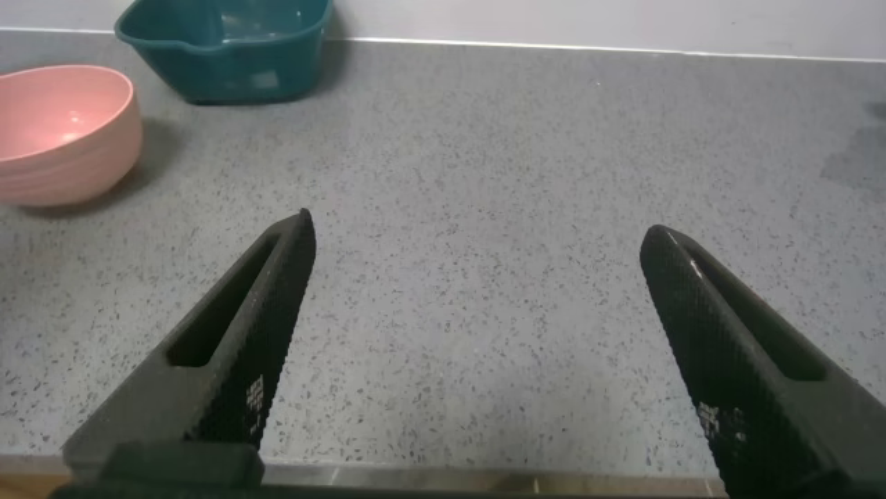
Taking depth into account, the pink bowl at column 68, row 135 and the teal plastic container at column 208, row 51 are 15 centimetres apart.
